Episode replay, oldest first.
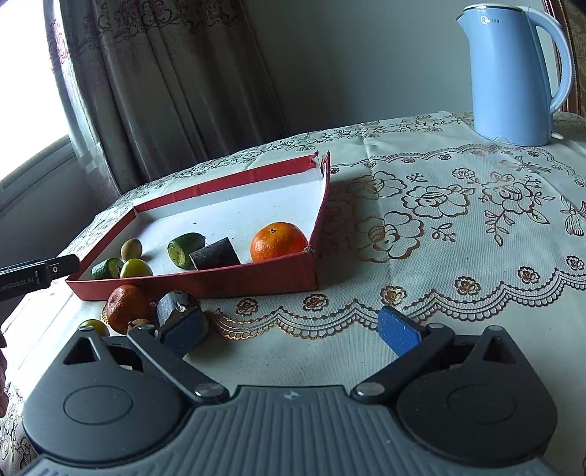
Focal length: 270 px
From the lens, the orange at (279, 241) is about 0.194 m away.
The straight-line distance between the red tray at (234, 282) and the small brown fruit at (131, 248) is 0.186 m.
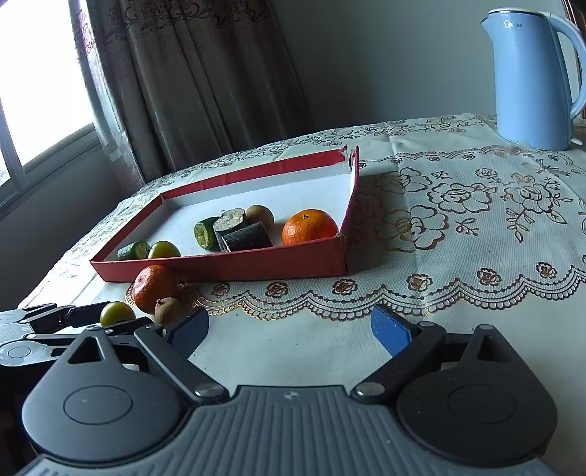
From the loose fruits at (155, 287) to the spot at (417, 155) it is 0.356 m.
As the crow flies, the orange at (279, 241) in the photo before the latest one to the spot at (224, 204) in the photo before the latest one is 0.189 m.
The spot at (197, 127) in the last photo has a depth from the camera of 0.860 m.
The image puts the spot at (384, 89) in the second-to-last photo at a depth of 0.893 m.
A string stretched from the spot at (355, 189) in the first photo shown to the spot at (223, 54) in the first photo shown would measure 1.066 m.
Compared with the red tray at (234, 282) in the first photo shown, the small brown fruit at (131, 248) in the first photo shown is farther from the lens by 0.102 m.
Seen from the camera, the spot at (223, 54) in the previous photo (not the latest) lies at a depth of 0.957 m.
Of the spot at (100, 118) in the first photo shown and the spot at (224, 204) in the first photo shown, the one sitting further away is the spot at (100, 118) in the first photo shown.
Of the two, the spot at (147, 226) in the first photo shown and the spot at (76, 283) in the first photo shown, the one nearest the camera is the spot at (76, 283) in the first photo shown.
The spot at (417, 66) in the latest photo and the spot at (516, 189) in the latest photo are 0.868 m apart.
